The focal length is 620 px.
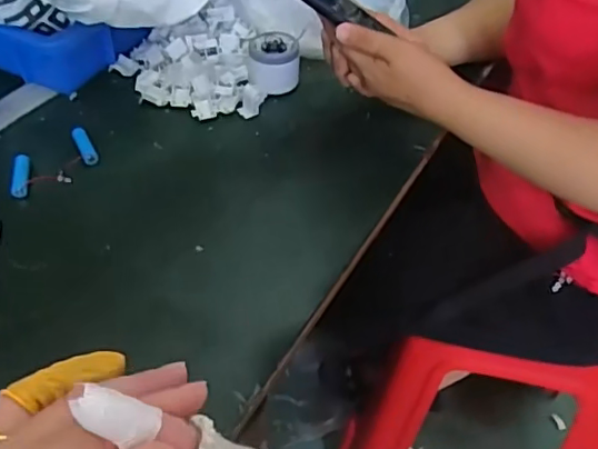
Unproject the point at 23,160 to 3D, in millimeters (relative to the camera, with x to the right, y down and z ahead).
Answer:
(-266, -62, 599)

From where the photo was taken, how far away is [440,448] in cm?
117.3

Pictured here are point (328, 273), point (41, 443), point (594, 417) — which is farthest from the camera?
point (594, 417)

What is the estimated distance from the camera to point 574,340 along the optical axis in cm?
65.9

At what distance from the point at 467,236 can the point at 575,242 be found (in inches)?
5.22

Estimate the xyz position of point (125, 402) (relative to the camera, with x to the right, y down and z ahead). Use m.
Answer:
(-0.062, 0.064, 0.221)

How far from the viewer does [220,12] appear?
2.505 ft

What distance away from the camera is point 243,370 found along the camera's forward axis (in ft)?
1.497

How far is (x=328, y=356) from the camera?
1067mm

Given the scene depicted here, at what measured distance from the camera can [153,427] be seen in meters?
0.224

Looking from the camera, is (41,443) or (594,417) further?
(594,417)

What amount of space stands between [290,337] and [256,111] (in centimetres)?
29.6

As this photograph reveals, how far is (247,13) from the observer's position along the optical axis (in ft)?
2.527

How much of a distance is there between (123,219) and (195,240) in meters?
0.072

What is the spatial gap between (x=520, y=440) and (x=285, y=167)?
2.817ft

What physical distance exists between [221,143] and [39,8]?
0.229m

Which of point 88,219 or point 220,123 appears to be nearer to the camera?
point 88,219

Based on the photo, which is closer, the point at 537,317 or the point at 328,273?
the point at 328,273

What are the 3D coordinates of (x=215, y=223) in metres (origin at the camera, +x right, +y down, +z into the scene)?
(-0.077, -0.001, 0.570)

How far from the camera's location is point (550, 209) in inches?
25.06

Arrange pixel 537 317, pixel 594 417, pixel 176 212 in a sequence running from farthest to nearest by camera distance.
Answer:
pixel 594 417, pixel 537 317, pixel 176 212

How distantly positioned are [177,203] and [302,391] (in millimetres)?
667

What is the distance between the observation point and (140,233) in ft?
1.821
